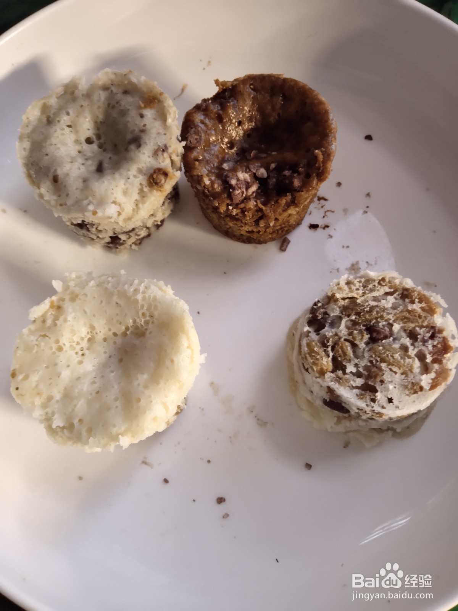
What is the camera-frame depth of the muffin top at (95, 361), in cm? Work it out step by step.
Opposite edges: (12, 360), (203, 358)
Real size parallel to the image plane ≈ 6.7 cm
Apparent size = sqrt((203 - 12)^2 + (360 - 358)^2) = 191 px
Focal length ≈ 460 px
Distance = focal length * real size / apparent size = 460 * 6.7 / 191 = 16.1 cm
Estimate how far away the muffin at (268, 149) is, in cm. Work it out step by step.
Opposite edges: (258, 74), (258, 244)
Real size parallel to the image plane ≈ 6.7 cm
Apparent size = 244 - 74 = 170 px
Distance = focal length * real size / apparent size = 460 * 6.7 / 170 = 18.1 cm
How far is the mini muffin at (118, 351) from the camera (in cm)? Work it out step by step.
Opposite edges: (12, 360), (203, 359)
Real size parallel to the image plane ≈ 6.7 cm
Apparent size = sqrt((203 - 12)^2 + (360 - 359)^2) = 191 px
Distance = focal length * real size / apparent size = 460 * 6.7 / 191 = 16.1 cm
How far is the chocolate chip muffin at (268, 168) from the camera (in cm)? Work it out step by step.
Opposite edges: (259, 74), (259, 243)
Real size parallel to the image plane ≈ 6.7 cm
Apparent size = 243 - 74 = 169 px
Distance = focal length * real size / apparent size = 460 * 6.7 / 169 = 18.2 cm
